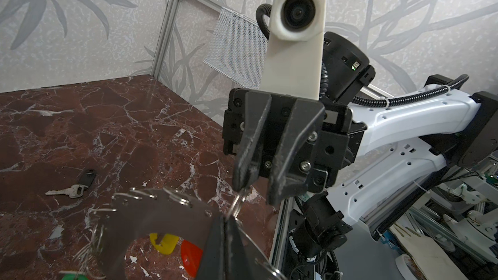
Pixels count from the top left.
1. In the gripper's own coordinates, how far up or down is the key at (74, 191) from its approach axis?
Down by 18.4cm.
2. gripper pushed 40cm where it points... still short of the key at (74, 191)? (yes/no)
No.
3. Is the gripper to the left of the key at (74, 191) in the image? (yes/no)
No.
